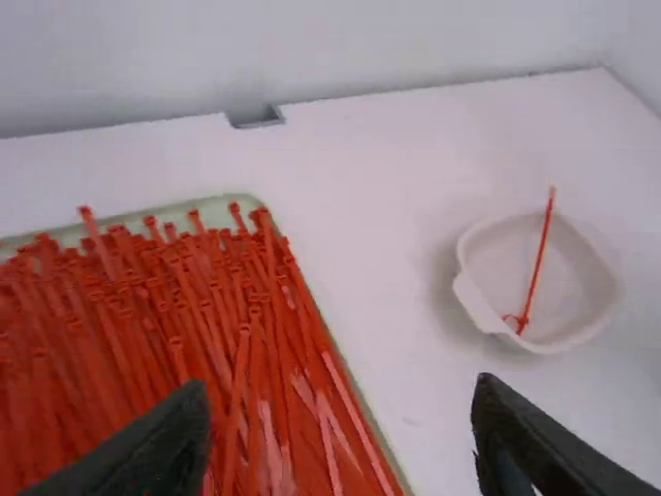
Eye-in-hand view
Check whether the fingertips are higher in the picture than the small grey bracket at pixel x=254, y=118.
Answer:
no
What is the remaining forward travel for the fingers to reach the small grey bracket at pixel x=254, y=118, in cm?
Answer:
42.9 cm
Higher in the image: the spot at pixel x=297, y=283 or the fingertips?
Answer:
the spot at pixel x=297, y=283
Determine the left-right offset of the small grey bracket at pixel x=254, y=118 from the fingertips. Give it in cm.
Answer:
10.1 cm left
